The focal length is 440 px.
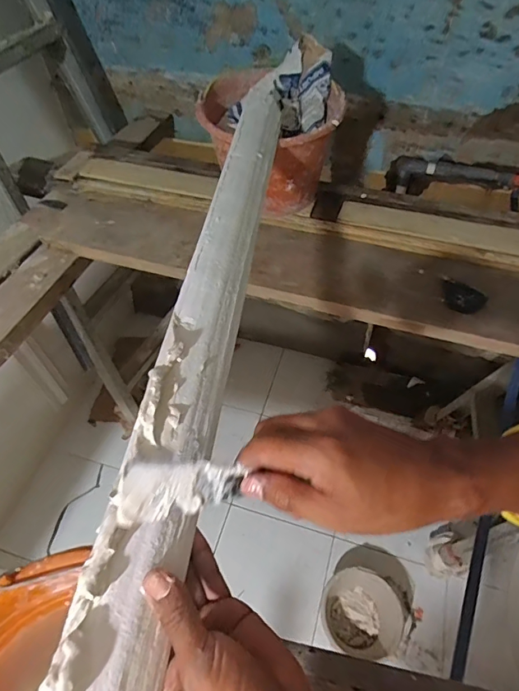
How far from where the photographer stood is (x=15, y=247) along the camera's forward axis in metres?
0.968

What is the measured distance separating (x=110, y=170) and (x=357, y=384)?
1438 mm

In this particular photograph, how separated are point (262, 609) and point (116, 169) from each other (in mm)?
1398

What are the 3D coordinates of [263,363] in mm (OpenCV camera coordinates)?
(21, 91, 2197)

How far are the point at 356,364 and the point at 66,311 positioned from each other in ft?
4.325

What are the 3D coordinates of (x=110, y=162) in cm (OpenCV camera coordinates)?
(-36.4, -44.9, 107.5)

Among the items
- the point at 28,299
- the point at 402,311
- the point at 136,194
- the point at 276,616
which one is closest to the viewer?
the point at 402,311

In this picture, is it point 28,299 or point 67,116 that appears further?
point 67,116

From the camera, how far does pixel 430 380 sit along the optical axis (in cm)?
203.4

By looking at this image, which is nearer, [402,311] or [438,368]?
[402,311]

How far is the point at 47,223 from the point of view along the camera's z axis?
101.0 cm

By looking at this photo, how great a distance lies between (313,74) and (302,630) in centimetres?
157.0

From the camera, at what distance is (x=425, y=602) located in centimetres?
149.0

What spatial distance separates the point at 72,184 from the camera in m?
1.073

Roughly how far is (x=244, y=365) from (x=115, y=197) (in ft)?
4.198

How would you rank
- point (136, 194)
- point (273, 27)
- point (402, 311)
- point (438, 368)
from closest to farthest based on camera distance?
point (402, 311) → point (136, 194) → point (273, 27) → point (438, 368)

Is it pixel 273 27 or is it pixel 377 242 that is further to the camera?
pixel 273 27

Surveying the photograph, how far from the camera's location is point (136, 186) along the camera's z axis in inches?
40.87

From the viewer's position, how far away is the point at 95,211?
0.984 meters

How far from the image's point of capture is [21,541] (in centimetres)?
164.4

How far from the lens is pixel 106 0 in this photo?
123.7cm

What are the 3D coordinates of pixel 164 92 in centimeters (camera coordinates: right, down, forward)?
(-30.0, -80.0, 138.8)

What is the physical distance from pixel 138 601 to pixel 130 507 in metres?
0.063
